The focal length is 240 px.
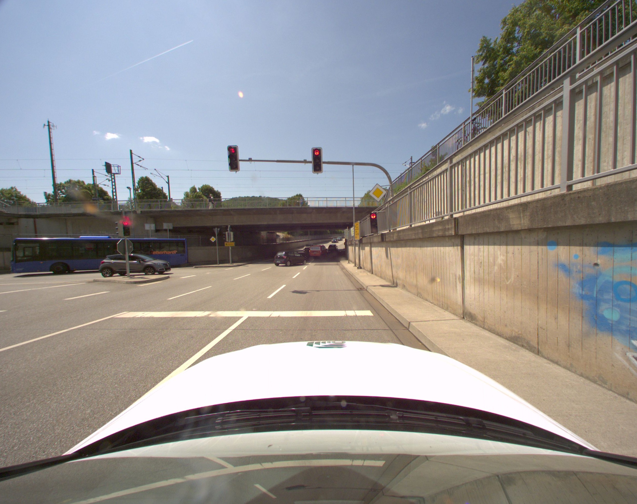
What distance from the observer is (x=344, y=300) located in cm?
733

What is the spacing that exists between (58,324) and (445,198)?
28.6ft

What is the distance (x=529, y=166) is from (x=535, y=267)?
129 cm

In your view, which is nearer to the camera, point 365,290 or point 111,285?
point 365,290

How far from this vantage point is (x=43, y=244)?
19.5 meters

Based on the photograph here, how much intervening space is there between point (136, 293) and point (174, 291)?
1297 millimetres

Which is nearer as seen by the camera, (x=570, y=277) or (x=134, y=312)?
(x=570, y=277)

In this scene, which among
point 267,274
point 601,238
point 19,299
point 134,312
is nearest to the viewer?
point 601,238

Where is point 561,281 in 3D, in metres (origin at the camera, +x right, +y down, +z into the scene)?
(2.66, 0.35, 2.66)

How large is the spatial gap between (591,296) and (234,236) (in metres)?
38.7

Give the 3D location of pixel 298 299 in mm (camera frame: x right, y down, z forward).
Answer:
(-751, 1501, 7372)

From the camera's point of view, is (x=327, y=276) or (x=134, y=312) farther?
(x=327, y=276)

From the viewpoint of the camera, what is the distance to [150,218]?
28.5m

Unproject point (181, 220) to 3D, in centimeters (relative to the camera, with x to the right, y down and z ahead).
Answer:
(-1739, -366, 2937)

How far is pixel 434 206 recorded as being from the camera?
580 cm

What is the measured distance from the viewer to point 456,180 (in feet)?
15.6

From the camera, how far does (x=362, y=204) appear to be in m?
30.1

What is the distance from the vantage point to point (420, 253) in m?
6.52

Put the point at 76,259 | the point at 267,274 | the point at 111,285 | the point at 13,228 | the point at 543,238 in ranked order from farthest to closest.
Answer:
the point at 13,228
the point at 76,259
the point at 267,274
the point at 111,285
the point at 543,238

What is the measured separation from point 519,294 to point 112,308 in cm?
898

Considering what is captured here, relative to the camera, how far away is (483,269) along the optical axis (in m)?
3.98

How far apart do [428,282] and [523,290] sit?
2.99 m

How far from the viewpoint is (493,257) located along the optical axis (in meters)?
3.74
